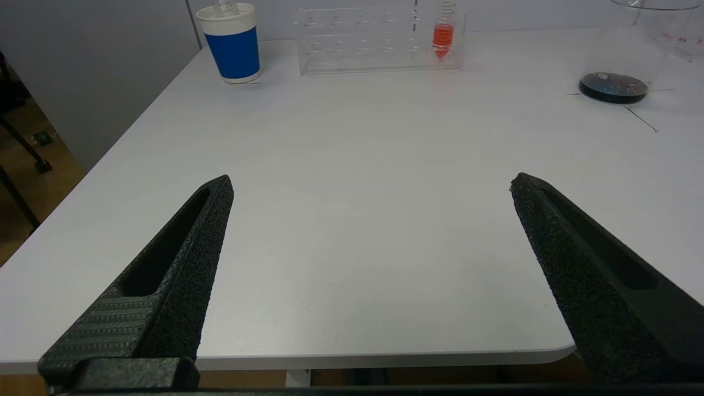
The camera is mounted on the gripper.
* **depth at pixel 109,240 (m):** 0.30
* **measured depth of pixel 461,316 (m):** 0.23
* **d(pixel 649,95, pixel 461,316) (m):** 0.41
